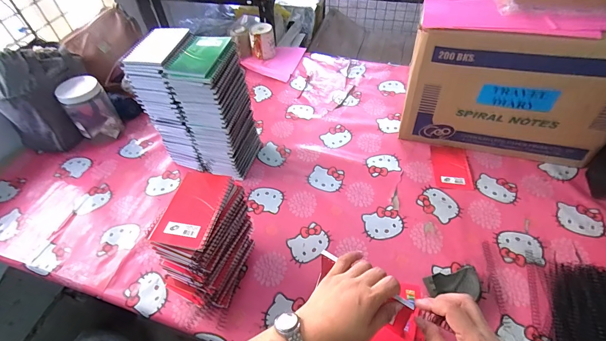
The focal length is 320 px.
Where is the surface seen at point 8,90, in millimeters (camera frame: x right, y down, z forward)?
(-658, -179, 712)

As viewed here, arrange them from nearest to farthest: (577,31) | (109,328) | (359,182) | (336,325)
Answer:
(336,325)
(577,31)
(359,182)
(109,328)

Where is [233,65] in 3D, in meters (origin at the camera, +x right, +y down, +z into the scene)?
(-0.137, -0.208, 0.630)

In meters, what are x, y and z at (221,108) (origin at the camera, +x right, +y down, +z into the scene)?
(-0.155, -0.118, 0.609)

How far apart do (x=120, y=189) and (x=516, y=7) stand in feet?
2.928

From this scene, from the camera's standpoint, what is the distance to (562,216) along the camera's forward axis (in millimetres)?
636

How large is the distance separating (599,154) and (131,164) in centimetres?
107.2

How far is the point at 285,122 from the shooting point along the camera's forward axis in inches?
34.57

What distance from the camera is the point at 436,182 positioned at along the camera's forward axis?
71.1 centimetres

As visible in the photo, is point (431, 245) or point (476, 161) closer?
point (431, 245)

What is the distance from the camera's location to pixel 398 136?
32.13 inches

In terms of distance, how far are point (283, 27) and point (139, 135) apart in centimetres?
79.2

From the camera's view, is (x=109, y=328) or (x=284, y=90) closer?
(x=284, y=90)

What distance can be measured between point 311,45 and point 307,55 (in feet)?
1.684

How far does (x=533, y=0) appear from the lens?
541 millimetres

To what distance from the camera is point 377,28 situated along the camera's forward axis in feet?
6.010

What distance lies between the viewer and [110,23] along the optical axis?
3.100 feet

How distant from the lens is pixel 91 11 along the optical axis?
104.8cm

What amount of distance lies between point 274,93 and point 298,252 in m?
0.533

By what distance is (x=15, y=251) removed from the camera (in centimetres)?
64.9

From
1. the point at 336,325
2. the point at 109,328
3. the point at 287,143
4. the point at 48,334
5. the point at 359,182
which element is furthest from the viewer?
the point at 109,328

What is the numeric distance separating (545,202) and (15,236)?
3.667ft

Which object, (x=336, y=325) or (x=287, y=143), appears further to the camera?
(x=287, y=143)
